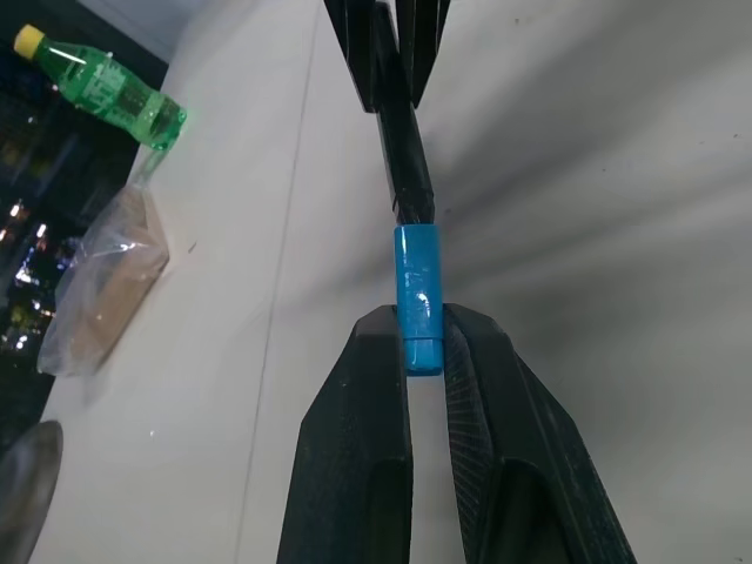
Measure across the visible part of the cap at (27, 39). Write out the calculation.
Physical size ~ 3.1 cm
Edges: (20, 54), (35, 27)
Size in pixels = sqrt((35 - 20)**2 + (54 - 27)**2) = 31 px
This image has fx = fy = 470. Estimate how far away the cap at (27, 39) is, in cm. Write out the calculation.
Distance = focal length * physical size / size in pixels = 470 * 3.1 / 31 = 47.0 cm
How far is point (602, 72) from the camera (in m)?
0.154
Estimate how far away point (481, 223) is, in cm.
16.5
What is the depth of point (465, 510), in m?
0.071
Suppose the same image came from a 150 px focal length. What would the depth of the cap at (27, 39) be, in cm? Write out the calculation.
Distance = focal length * physical size / size in pixels = 150 * 3.1 / 31 = 15.0 cm
